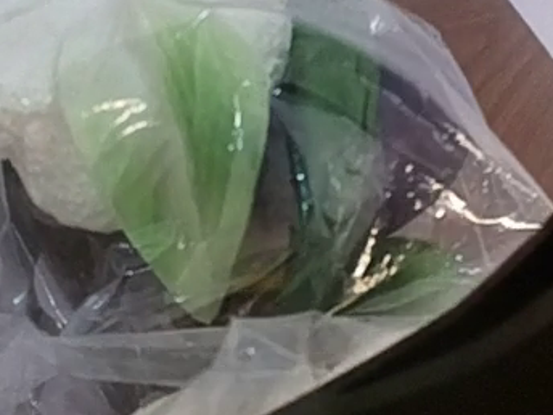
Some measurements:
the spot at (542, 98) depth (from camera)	0.413 m
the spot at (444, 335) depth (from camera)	0.062 m
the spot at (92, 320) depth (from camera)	0.164 m
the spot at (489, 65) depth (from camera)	0.382 m
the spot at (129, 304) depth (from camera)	0.170 m
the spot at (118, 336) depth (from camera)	0.165 m
